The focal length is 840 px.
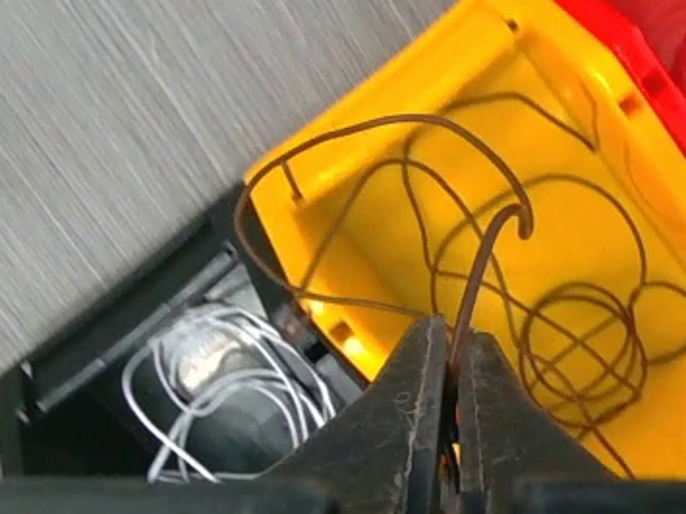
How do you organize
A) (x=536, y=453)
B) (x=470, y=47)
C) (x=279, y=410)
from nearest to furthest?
(x=536, y=453)
(x=470, y=47)
(x=279, y=410)

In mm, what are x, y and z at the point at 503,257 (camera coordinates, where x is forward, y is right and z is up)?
(331, 65, 0)

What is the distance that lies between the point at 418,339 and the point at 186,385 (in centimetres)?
21.7

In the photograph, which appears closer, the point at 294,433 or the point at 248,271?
the point at 248,271

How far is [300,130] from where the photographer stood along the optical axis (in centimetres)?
29.8

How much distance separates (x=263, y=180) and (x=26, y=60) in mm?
109

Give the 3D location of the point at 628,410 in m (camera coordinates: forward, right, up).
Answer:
(0.312, 0.111, -0.060)

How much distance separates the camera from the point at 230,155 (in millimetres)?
336

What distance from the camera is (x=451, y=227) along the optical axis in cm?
33.0

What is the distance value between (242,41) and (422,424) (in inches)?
10.01

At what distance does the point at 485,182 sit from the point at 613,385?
96 mm

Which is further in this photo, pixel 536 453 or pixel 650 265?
pixel 650 265

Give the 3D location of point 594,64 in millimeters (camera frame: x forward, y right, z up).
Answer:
(242, 75, 58)

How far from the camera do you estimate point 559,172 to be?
0.32 metres

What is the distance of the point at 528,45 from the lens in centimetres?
29.0

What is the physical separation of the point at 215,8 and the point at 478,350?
0.23m

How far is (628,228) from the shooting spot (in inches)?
12.64

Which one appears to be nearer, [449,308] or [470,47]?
[470,47]

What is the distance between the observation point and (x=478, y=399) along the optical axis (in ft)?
0.34

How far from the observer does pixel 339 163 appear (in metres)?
0.29

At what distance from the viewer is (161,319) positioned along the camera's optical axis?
30.5 centimetres

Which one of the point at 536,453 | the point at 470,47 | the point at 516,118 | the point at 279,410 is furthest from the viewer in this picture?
the point at 279,410

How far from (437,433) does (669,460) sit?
211 mm
